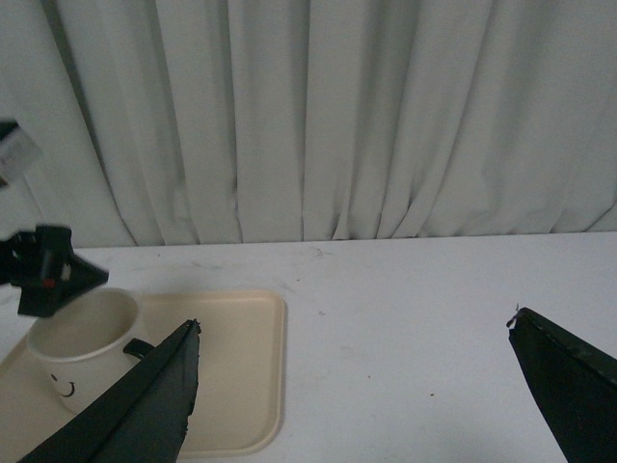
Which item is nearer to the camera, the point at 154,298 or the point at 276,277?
the point at 154,298

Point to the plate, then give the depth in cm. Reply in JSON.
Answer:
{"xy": [242, 358], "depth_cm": 42.7}

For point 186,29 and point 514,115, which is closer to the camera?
point 186,29

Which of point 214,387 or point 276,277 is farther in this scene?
point 276,277

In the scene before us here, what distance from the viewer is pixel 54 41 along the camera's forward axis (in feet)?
1.477

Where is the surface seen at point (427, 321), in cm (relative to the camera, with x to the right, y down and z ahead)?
(14.7, 10.6, 47.4)

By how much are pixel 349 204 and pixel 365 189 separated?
0.113ft

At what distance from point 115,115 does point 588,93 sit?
620 mm

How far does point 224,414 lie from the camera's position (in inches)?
14.45

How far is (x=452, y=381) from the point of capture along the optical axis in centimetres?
39.8

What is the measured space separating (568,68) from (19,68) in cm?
67.2

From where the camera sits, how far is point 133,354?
33.3cm

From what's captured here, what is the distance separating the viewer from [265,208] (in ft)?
1.916

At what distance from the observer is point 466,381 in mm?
397

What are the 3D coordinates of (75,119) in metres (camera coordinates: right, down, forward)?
(-0.305, -0.153, 0.497)

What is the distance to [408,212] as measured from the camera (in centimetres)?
59.9

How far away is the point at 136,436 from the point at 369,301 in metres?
0.453

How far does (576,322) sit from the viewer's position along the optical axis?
471 mm

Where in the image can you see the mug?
(82, 338)
